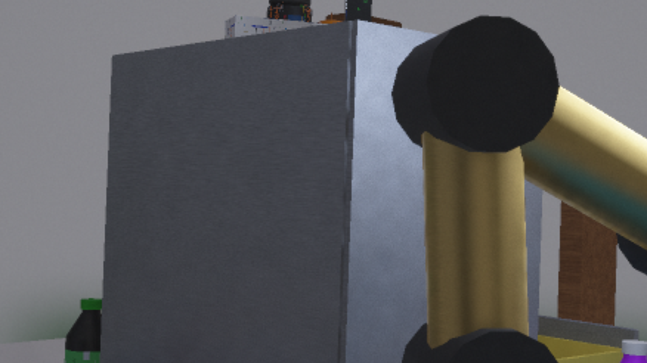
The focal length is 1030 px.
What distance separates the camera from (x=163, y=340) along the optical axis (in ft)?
4.096

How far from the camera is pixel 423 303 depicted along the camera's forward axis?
3.535 ft

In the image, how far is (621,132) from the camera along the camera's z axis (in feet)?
2.802

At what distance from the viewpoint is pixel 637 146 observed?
85.4 centimetres

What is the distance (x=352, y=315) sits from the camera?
1.011 m

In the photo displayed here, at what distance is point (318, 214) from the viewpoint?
3.408 ft

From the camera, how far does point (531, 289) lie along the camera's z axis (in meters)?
1.197

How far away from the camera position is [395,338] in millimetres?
1051
